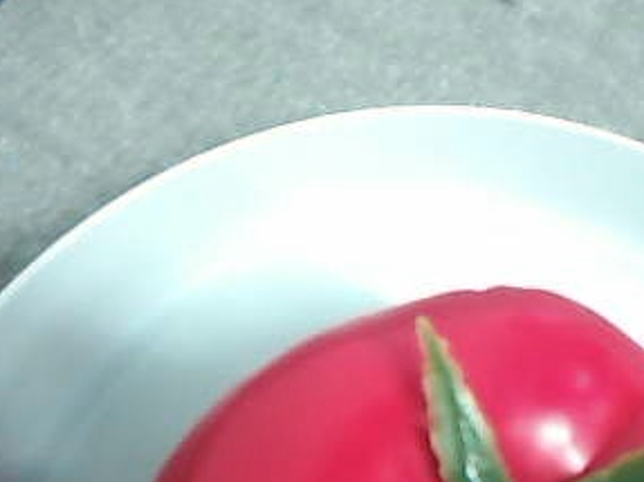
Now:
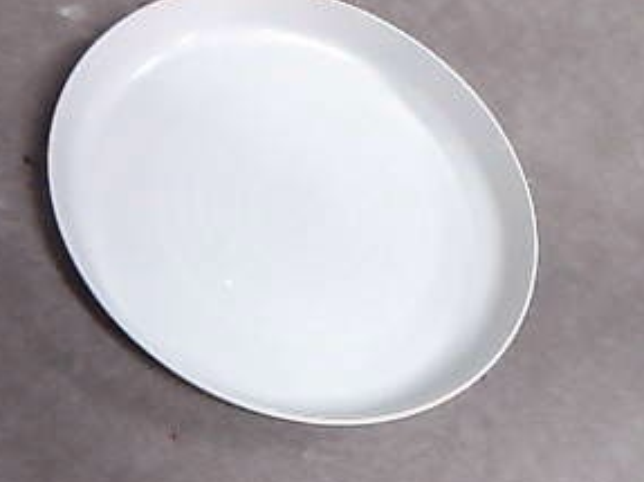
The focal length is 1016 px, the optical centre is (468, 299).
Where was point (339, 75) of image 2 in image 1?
[462, 256]
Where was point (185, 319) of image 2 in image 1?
out of view
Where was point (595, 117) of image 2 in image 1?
out of view
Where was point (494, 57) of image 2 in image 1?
out of view
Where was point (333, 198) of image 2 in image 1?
out of view
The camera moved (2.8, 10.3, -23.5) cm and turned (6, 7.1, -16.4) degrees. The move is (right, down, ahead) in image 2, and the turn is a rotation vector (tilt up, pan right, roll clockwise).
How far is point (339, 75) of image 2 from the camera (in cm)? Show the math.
Same point in image 1: (462, 256)
Lens distortion: small
Corrected for the turn = (462, 256) rotated by (-6, -7.1, 16.4) degrees = (334, 343)
Parallax in y = 343 − 75 = 268 px
Pixels from centre = 343 − 299 = 44 px
Depth = (focal length × move down − pixels from centre × move ahead) ÷ parallax = (1016 × 10.3 − 44 × (-23.5)) ÷ 268 = (10464.8 − (-1034)) ÷ 268 = 11498.8 ÷ 268 = 42.9 cm
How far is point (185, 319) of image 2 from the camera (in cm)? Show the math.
Same point in image 1: out of view, so can't triangulate
Depth ≈ 35.3 cm
